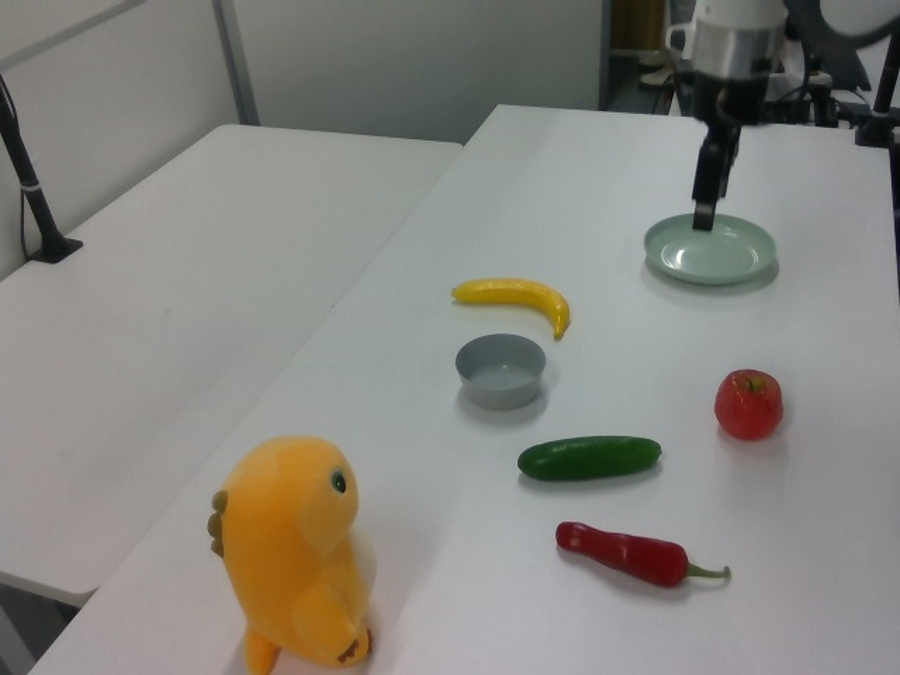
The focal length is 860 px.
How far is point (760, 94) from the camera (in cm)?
89.8
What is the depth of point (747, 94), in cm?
88.9
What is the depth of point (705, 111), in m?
0.913
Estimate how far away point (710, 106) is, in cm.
90.5
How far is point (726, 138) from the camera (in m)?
0.916
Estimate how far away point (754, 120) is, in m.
0.911
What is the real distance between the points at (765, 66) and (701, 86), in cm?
7.0
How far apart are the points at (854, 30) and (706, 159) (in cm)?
19.6
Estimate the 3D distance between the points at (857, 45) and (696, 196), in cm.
21.7
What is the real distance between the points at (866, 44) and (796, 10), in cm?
6.9
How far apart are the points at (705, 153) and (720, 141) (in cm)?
3.4
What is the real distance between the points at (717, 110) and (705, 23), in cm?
8.9
